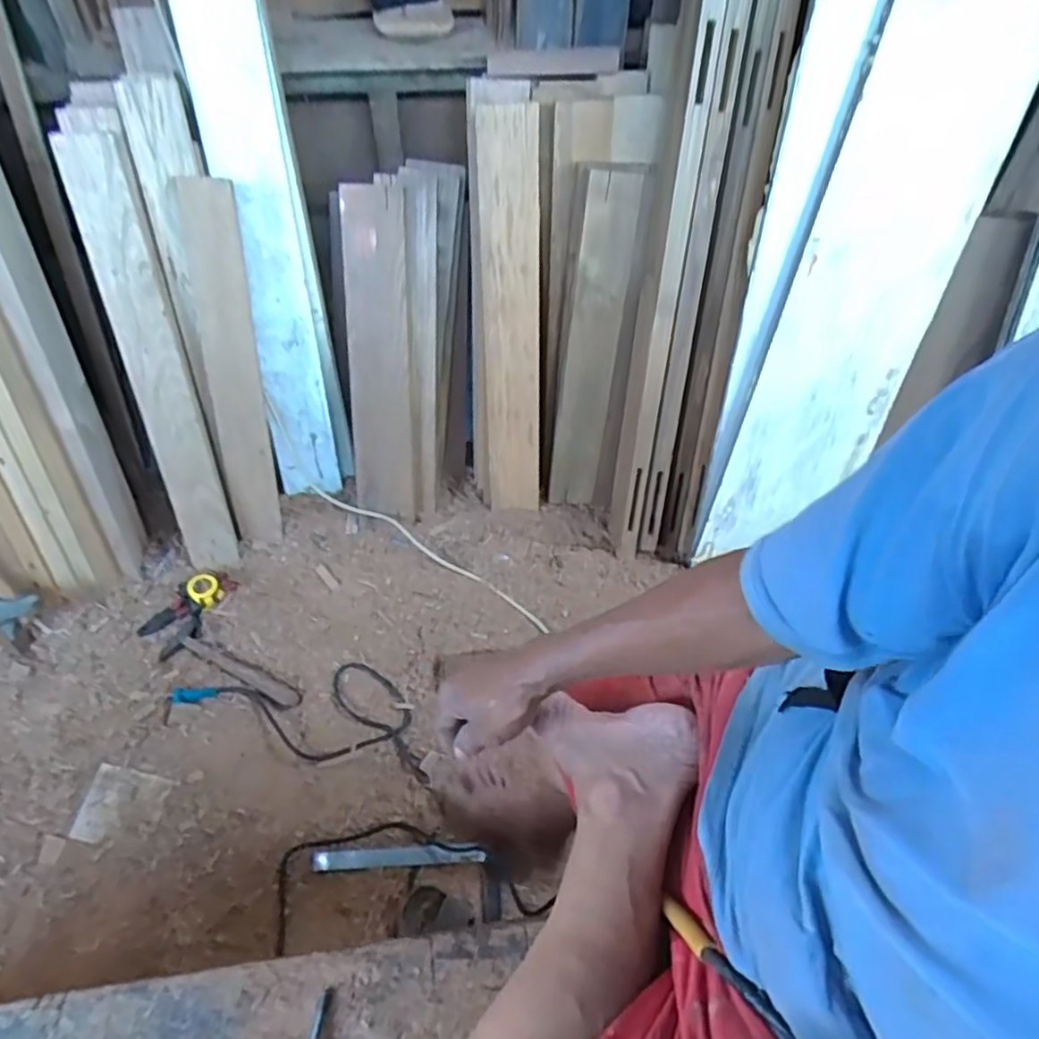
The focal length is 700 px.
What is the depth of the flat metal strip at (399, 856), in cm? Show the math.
Edges: (311, 861), (486, 853)
Real size: about 28.9 cm
Size in the image = sqrt((486 - 311)^2 + (861 - 853)^2) = 175 px
Distance = focal length * real size / size in the image = 700 * 28.9 / 175 = 115.6 cm
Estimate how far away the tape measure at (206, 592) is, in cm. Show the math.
Edges: (184, 591), (224, 591)
Real size: about 8.0 cm
Size in the image = 224 - 184 = 40 px
Distance = focal length * real size / size in the image = 700 * 8.0 / 40 = 140.0 cm
